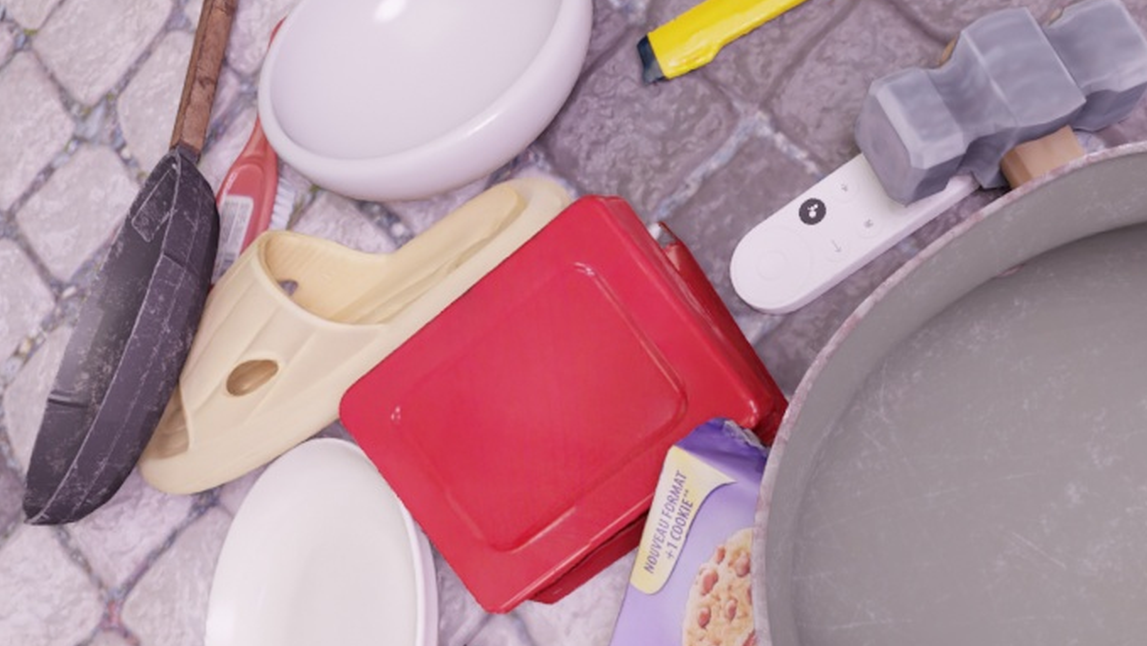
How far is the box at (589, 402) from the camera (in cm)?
68.3
